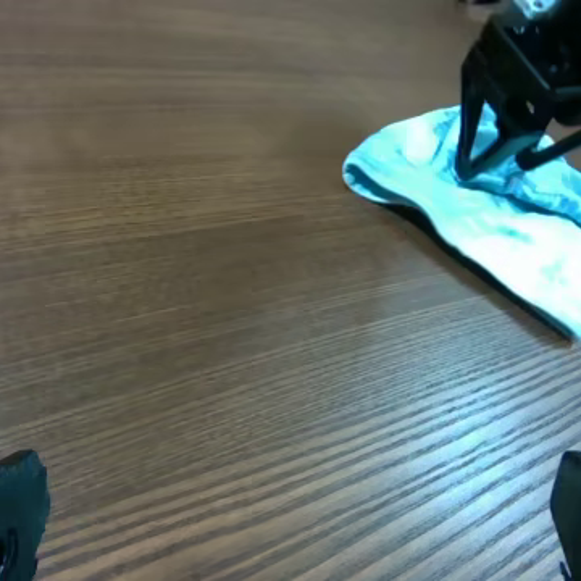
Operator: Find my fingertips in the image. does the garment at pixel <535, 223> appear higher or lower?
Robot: higher
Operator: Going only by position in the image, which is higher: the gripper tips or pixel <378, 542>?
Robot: the gripper tips
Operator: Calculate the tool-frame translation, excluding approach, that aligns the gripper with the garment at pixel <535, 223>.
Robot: right: 16.2cm and down: 4.6cm
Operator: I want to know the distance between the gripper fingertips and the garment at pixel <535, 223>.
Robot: 32.7cm
